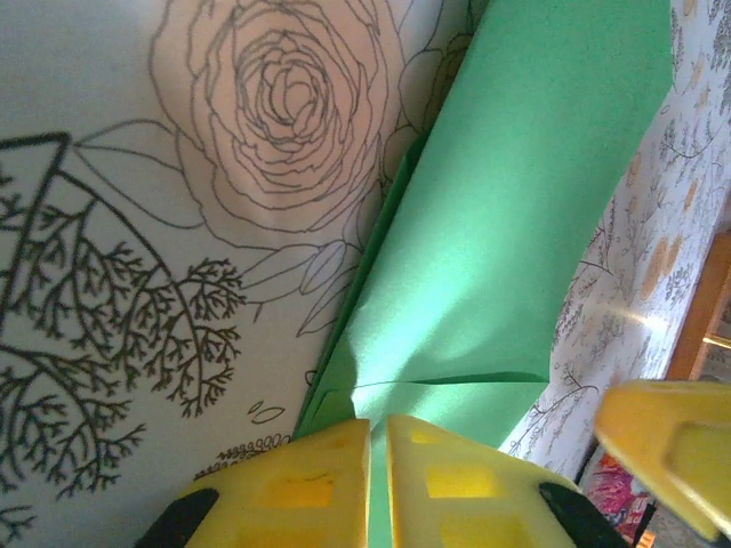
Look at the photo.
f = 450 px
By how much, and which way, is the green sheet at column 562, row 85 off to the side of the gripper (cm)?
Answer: 4.2 to the right
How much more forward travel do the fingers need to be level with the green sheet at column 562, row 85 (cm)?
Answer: 4.1
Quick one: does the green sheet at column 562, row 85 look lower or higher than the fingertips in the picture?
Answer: higher
